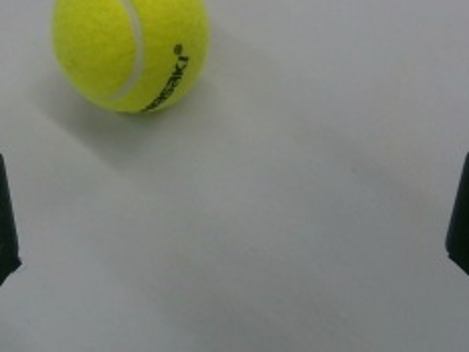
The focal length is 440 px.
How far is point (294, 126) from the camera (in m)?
0.213
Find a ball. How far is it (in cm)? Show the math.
Pixel: (130, 23)
Edge pixels: (53, 31), (207, 31)
Size in the image = 207 - 53 = 154 px
Actual size: about 6.1 cm
Distance = focal length * actual size / size in the image = 440 * 6.1 / 154 = 17.4 cm
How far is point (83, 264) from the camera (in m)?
0.176
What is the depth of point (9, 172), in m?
0.194
